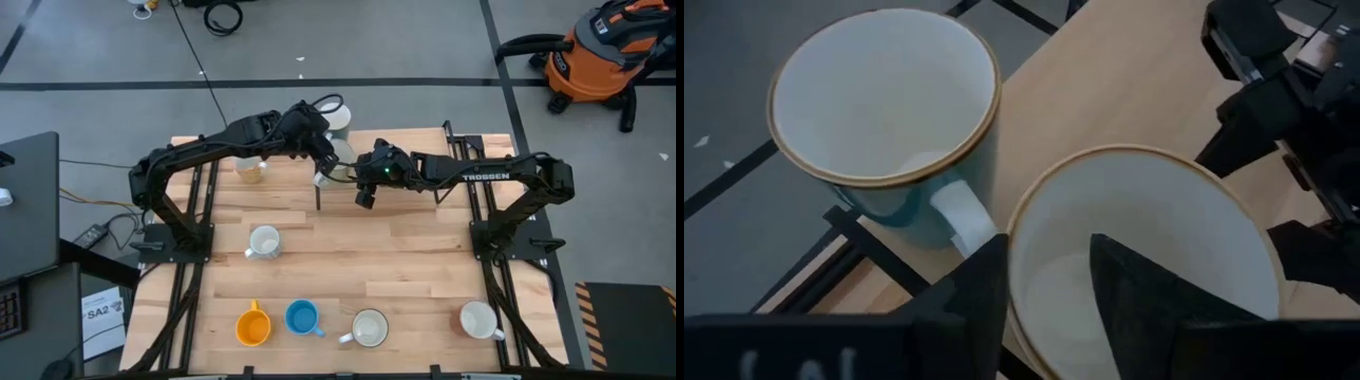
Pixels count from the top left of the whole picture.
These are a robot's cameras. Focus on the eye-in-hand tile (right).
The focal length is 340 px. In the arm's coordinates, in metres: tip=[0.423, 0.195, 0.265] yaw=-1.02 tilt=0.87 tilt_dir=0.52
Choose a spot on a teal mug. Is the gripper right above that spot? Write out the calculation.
Teal mug: at (885, 105)
Where the gripper would land: (1035, 318)
Error right in the image ≈ -0.066 m
Error up in the image ≈ 0.061 m
Image right, in the arm's axes = (cos(yaw), sin(yaw)) = (cos(-1.02), sin(-1.02)) = (0.523, -0.852)
Image up, in the arm's axes = (-sin(yaw), cos(yaw)) = (0.852, 0.523)
Move = error right × image right + error up × image up = -0.066 × (0.523, -0.852) + 0.061 × (0.852, 0.523) = (0.017, 0.088) m
Target = tip + move = (0.423, 0.195) + (0.017, 0.088) = (0.440, 0.283) m
Length of the move = √(0.017² + 0.088²) = 0.090 m
Lined up (within 0.02 m)? 0.090 ≥ 0.02, so no
